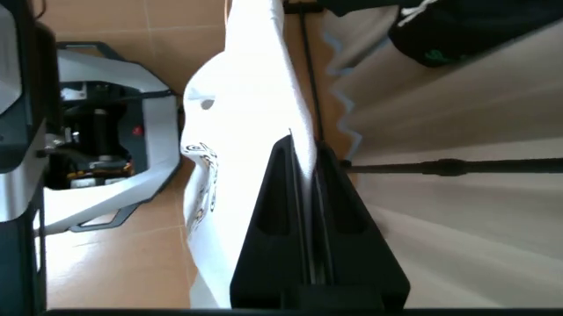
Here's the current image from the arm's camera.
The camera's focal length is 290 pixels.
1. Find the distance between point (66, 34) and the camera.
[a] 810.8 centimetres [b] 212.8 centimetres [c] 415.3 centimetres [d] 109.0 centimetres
d
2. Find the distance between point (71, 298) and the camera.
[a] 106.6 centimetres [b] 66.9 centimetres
a
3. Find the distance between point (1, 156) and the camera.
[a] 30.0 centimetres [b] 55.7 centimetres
a
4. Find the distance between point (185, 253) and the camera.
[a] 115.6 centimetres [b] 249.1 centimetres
a
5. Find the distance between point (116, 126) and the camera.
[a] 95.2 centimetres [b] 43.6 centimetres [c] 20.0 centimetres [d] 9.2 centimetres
a
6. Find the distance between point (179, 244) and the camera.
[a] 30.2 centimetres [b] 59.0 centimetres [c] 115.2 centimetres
c
